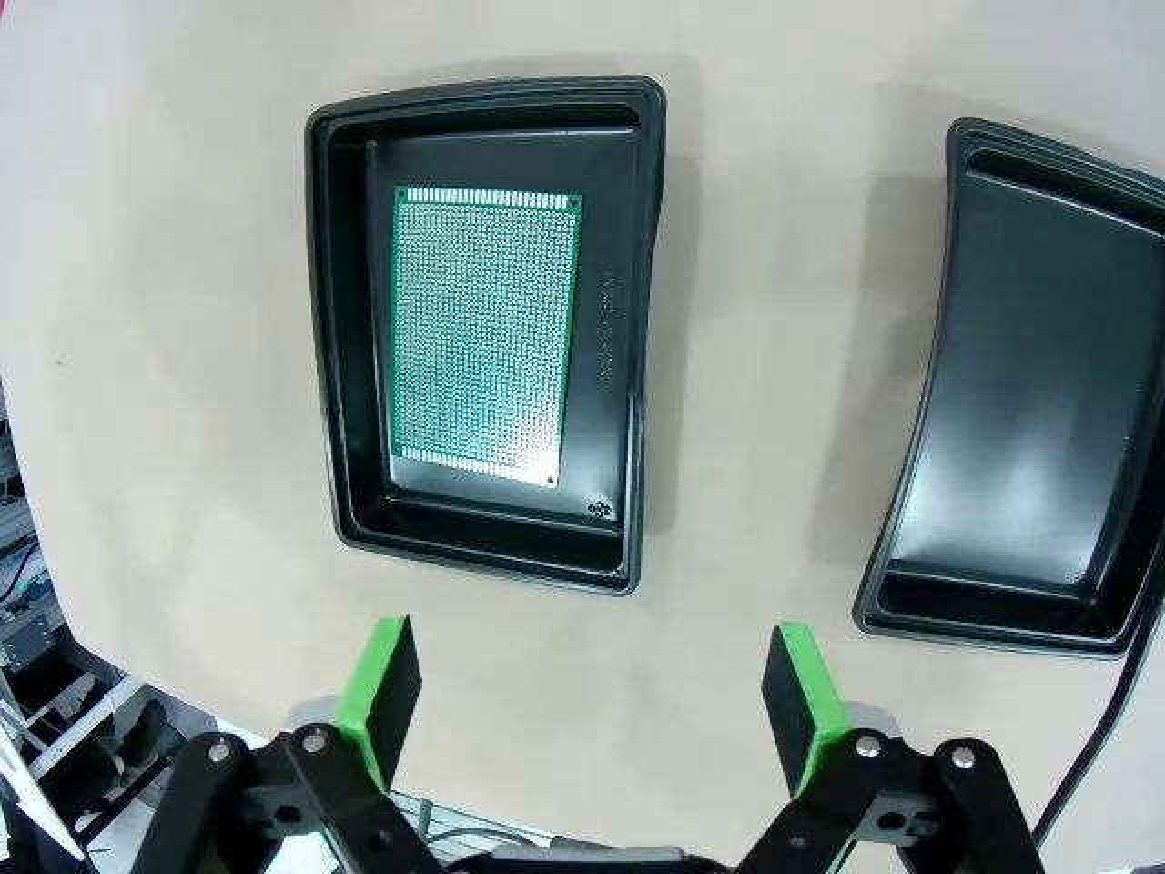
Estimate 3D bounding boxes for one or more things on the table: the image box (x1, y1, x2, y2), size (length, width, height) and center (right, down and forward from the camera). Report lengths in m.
1. black plastic tray: [306, 76, 664, 594], [0.190, 0.139, 0.032], [-0.039, -0.038, 0.248] m

